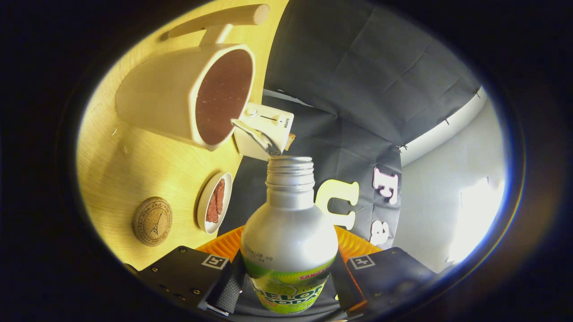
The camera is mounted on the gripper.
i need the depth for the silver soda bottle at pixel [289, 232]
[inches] ~2.8 inches
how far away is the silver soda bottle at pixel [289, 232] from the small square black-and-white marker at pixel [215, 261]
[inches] ~1.9 inches
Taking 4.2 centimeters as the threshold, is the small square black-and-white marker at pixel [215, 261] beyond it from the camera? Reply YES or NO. YES
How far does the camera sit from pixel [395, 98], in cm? ~62.6 centimeters
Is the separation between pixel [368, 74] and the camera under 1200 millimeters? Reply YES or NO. YES
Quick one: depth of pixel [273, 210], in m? ~0.083 meters
